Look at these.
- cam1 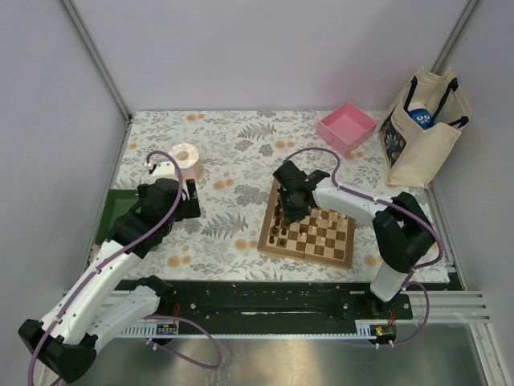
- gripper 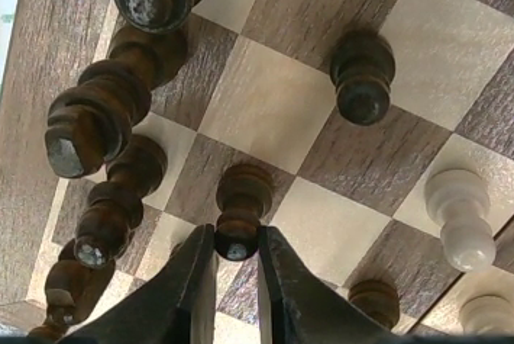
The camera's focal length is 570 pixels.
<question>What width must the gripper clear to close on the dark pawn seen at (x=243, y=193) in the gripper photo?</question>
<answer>1.3 centimeters</answer>
